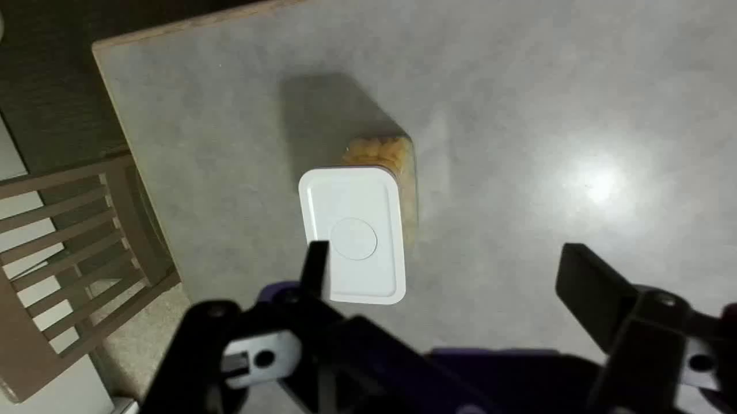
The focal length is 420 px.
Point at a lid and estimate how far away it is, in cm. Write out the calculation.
Location: (349, 194)
Endpoints: (307, 240), (401, 232)
Span in the image = sqrt((401 - 307)**2 + (240 - 232)**2) = 94 px
Real span ~ 10.4 cm
Distance from the camera = focal length * real span / span in the image = 420 * 10.4 / 94 = 46.5 cm
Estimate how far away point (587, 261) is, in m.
0.141
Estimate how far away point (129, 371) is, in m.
2.033
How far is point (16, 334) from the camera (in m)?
0.828
